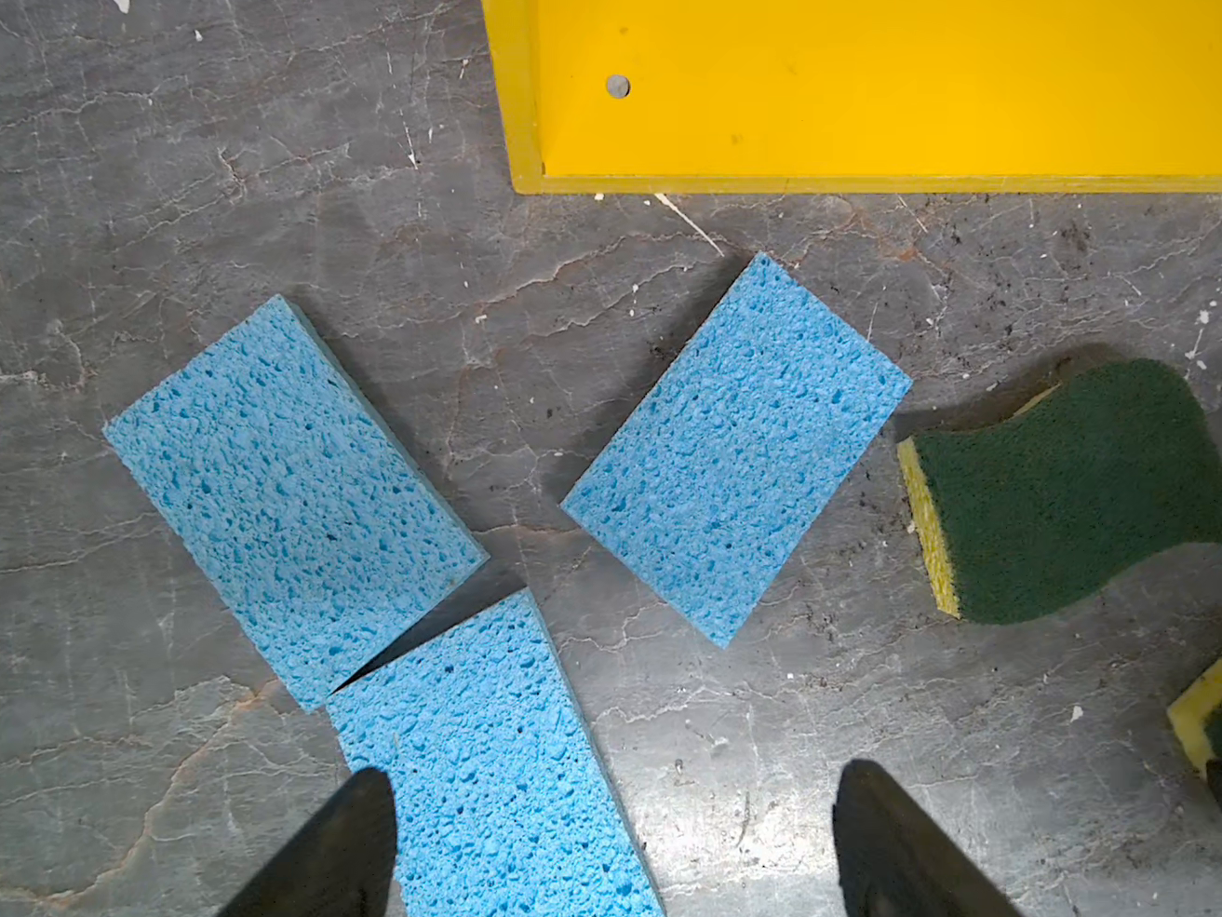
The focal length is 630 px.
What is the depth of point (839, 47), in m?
0.262
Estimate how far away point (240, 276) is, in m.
0.243
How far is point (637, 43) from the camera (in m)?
0.254
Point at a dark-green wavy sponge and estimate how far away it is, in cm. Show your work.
Location: (1081, 494)
Edges: (921, 548), (1211, 437)
Span in pixels = √((1211 − 921)² + (548 − 437)²) = 311 px
Actual span ≈ 11.5 cm
Depth = focal length × actual span / span in pixels = 630 × 11.5 / 311 = 23.3 cm
